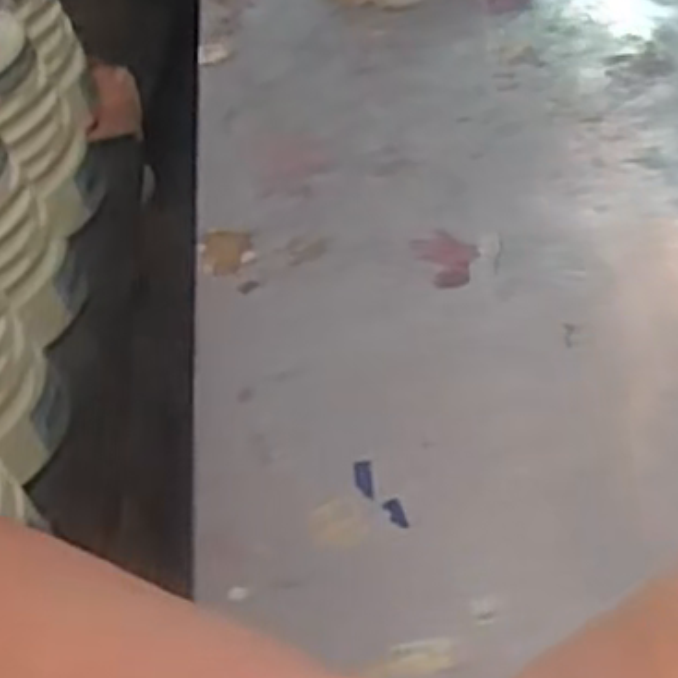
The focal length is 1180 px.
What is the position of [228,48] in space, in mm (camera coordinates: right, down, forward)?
(-65, -171, 695)

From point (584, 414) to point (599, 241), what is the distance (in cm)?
10.3

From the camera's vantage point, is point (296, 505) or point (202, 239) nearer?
point (296, 505)

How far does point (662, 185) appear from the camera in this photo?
58.7 cm

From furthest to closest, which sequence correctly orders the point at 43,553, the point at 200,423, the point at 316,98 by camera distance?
the point at 316,98 > the point at 200,423 > the point at 43,553

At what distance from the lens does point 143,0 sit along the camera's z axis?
68.78 inches

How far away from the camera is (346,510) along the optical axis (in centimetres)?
49.1

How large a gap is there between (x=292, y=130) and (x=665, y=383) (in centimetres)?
25.4

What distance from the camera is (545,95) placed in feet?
2.110

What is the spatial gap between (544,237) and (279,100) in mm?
181

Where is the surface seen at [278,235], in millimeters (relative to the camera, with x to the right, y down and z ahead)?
(-30, -52, 595)

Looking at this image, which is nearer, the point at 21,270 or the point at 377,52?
the point at 377,52

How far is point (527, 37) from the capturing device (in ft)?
2.214

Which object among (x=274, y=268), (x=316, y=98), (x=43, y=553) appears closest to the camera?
(x=43, y=553)

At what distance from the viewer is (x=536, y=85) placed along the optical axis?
2.132 ft

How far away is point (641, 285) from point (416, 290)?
0.107m

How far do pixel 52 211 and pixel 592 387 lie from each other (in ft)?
1.653

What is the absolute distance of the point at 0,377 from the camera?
773 mm

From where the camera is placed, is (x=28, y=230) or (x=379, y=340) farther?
(x=28, y=230)

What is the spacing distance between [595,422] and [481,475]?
0.055 metres

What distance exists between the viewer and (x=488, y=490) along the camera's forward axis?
1.622 feet

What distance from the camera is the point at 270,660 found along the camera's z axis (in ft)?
0.924

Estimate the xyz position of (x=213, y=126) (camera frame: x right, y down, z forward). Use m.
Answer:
(-0.069, -0.117, 0.656)
